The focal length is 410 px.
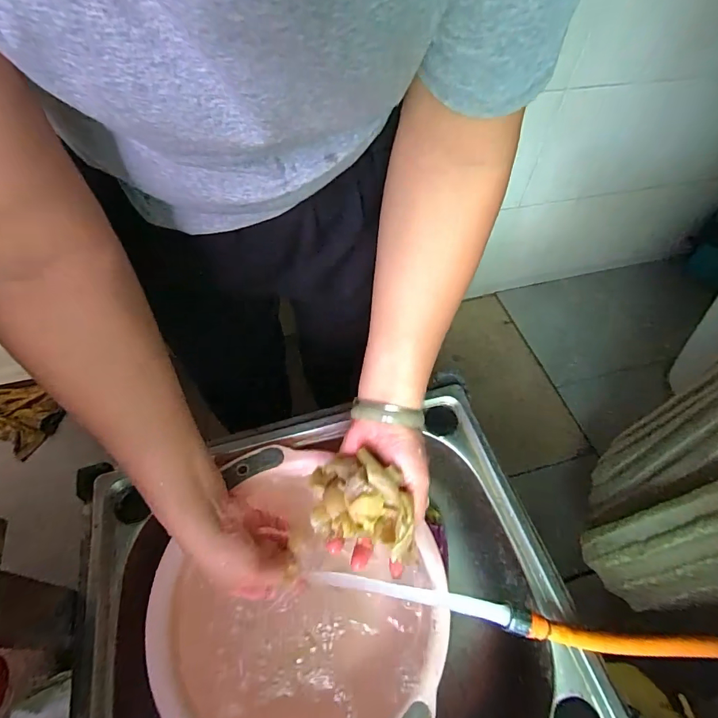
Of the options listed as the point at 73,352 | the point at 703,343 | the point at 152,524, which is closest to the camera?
the point at 73,352

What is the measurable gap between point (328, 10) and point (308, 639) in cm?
45.0

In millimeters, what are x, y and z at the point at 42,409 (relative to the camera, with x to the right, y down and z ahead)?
(-871, 138, 1138)

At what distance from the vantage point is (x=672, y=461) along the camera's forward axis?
62.7 cm

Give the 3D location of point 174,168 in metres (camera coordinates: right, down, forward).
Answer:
(-0.135, -0.139, 0.301)

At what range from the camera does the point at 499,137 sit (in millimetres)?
280

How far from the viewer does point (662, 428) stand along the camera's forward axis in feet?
2.32

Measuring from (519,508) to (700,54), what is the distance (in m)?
1.47

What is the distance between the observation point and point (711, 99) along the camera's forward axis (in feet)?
3.81

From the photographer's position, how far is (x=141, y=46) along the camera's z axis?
16.4cm

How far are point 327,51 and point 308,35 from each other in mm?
12

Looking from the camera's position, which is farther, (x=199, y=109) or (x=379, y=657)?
(x=379, y=657)

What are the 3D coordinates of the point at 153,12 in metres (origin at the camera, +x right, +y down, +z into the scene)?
(-0.080, -0.134, 0.161)

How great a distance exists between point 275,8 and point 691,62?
1556 mm

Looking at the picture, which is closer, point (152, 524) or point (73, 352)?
point (73, 352)

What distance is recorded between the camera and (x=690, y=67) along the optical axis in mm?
1159

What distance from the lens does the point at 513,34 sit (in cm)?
21.1

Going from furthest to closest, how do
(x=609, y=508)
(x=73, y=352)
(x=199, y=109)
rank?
1. (x=609, y=508)
2. (x=73, y=352)
3. (x=199, y=109)

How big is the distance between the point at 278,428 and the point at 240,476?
0.08m

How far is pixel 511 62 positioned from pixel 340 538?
0.37 m

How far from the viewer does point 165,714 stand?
0.33 m

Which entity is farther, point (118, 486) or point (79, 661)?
point (118, 486)

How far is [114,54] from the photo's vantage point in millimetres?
162
